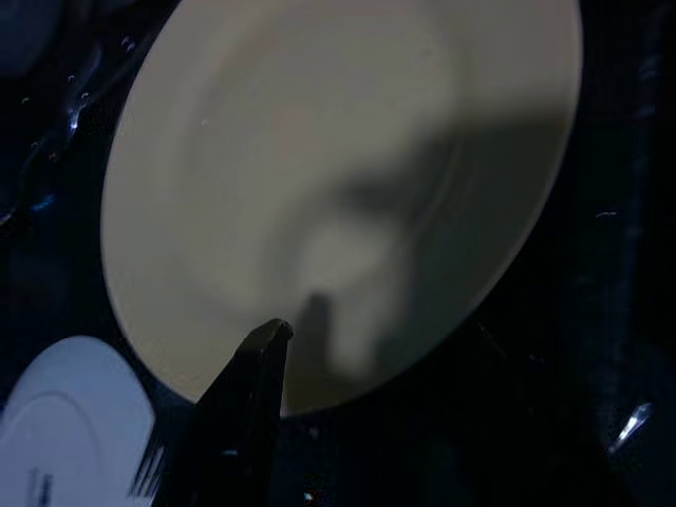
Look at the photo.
Operator: What's the camera's distance to the spot at pixel column 145, row 78? (in meters) Just the number.
Robot: 0.210
Operator: What is the direct line distance between the spot at pixel column 415, row 81 and the spot at pixel column 461, row 265? (in meters) Just the number.
Robot: 0.068
Operator: Find the distance between the spot at pixel column 568, row 85 and the camera. (in meters) Just the number.
Robot: 0.102
